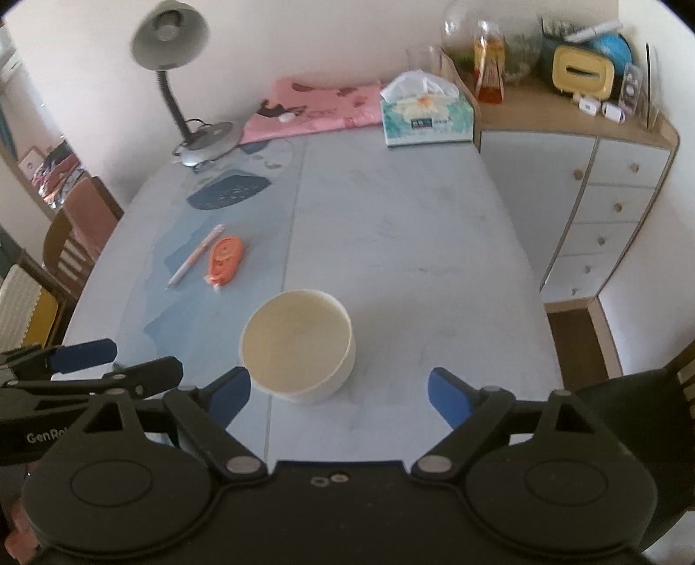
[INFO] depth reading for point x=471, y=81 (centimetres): 53.9
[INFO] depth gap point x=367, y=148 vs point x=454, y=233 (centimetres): 14.8
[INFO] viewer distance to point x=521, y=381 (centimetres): 28.6
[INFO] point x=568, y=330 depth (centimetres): 101.1
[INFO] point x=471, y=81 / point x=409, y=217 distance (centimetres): 40.6
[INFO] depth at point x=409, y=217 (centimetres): 43.7
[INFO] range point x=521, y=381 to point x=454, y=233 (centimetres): 21.1
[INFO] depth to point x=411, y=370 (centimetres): 32.1
